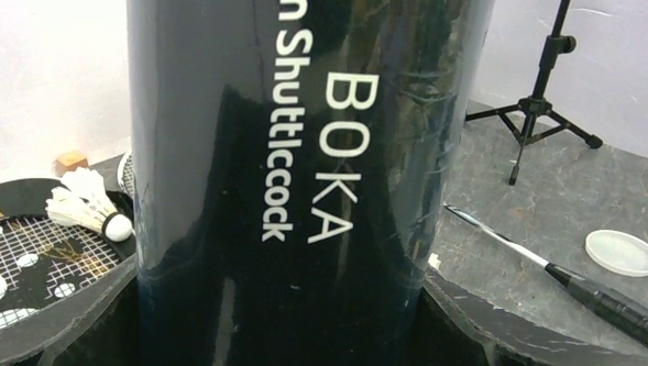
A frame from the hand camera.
Given the surface at x=426, y=341 and the surface at x=412, y=192, return the one farther from the camera. The surface at x=426, y=341.
what depth is the surface at x=457, y=17 at 7.5cm.
need distance the surface at x=210, y=361 to the surface at x=208, y=247 2.4cm.
How far off is the surface at x=208, y=247 from whoever took this picture? 8.0cm.
Distance of the surface at x=210, y=361 from the lens? 8.7cm.
